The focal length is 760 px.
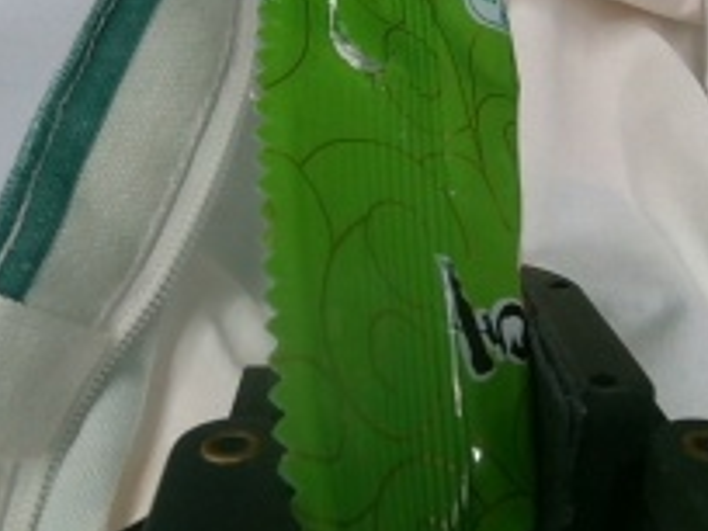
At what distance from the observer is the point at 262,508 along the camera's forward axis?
68mm

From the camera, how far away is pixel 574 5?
24.3cm

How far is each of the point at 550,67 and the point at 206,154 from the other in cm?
13.1

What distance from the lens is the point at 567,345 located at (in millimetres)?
88

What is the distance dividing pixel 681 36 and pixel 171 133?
0.194 metres

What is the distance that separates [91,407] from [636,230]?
149 millimetres

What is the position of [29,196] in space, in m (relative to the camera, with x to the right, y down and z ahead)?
(-0.050, -0.011, 0.116)

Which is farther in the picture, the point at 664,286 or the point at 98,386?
the point at 664,286

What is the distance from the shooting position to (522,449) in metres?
0.088

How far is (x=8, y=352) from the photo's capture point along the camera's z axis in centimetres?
11.4

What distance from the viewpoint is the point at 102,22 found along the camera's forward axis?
0.125 meters

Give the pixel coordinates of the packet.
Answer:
[386,352]

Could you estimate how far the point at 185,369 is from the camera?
15.4cm

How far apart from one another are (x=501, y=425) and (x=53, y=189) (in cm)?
7.7

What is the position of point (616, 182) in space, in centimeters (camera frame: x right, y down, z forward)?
(7.8, -2.5, 22.4)

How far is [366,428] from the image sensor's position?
2.97 inches

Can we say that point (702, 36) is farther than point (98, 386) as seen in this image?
Yes

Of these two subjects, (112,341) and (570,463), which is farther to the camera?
(112,341)
